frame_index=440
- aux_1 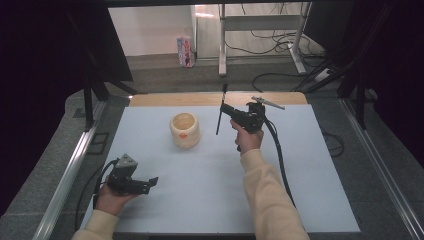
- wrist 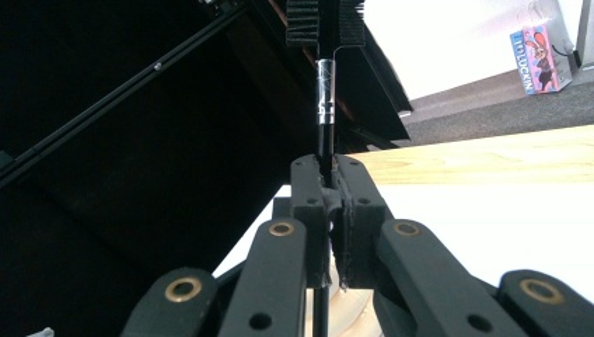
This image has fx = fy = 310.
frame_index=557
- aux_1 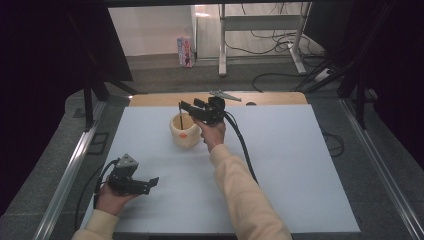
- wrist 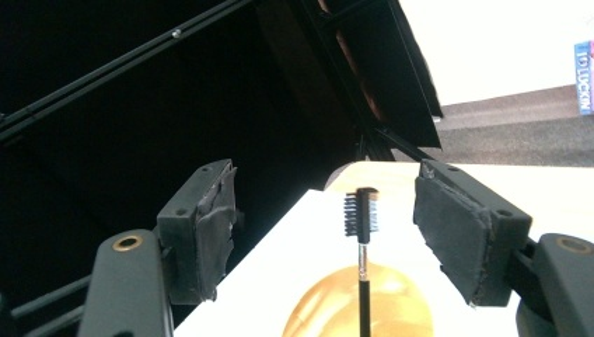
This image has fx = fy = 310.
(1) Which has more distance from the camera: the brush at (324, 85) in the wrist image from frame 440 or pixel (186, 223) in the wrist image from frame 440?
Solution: Pixel (186, 223) in the wrist image from frame 440 is further.
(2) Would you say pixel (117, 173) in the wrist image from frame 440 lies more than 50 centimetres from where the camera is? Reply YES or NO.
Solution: YES.
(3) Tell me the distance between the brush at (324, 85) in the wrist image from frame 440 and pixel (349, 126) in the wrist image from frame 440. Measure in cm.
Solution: 141.0 centimetres
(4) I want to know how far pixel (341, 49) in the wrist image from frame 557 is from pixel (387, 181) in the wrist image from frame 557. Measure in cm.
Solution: Best guess: 93.5 centimetres.
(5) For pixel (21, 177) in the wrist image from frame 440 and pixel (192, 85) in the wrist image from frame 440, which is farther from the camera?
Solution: The more distant is pixel (192, 85) in the wrist image from frame 440.
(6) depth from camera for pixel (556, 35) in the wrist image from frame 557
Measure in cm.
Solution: 121.5 centimetres.
